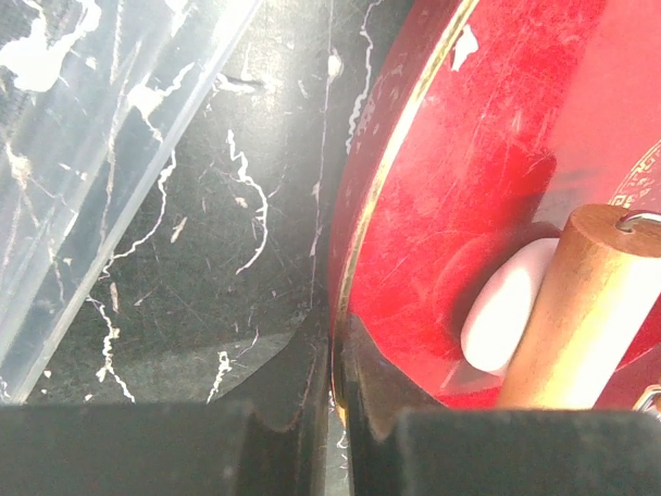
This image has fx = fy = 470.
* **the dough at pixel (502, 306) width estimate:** 0.017 m
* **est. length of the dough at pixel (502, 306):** 0.048 m
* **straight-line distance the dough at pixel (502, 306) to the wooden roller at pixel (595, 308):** 0.027 m
